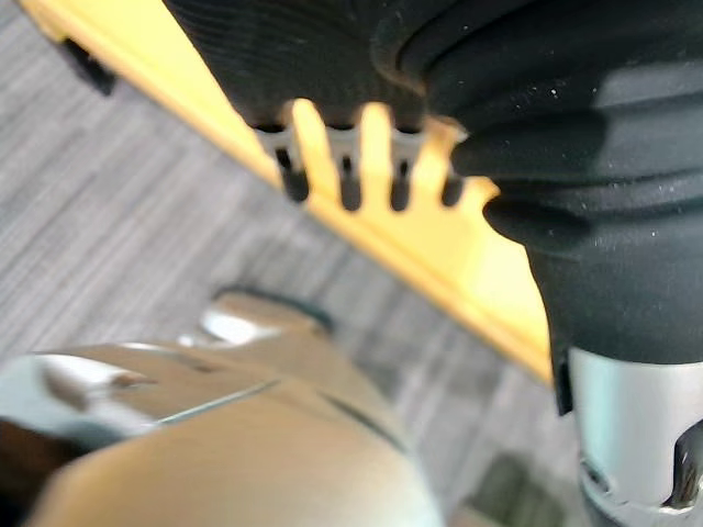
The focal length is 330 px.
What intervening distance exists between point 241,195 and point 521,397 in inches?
23.80

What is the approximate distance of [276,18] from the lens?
0.226 feet

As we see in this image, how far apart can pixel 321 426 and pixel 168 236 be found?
466 millimetres

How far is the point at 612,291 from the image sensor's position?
66 mm

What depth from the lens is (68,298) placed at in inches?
19.45

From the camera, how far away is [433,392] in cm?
56.6

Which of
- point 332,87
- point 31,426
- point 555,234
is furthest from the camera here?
point 31,426

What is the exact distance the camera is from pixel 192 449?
0.122 metres

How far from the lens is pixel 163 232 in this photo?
0.516 m

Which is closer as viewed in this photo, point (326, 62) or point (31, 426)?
point (326, 62)

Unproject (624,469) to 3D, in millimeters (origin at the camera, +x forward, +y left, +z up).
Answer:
(89, -71, -53)

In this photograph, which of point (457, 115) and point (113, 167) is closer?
point (457, 115)

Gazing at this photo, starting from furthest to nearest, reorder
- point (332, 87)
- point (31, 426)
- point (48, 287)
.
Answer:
point (48, 287), point (31, 426), point (332, 87)

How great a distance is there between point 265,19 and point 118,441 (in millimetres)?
149

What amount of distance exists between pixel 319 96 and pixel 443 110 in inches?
1.74

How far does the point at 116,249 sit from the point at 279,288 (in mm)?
249

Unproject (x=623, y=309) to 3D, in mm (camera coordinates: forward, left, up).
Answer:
(67, -53, -7)

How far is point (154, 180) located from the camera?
52.3 cm

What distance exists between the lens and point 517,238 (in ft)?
0.238

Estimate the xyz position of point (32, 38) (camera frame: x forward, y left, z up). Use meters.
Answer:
(0.514, 0.520, 0.371)

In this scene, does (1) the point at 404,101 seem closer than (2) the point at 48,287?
Yes

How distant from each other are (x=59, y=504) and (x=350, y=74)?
0.484ft

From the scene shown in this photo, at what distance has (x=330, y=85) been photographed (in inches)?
3.50
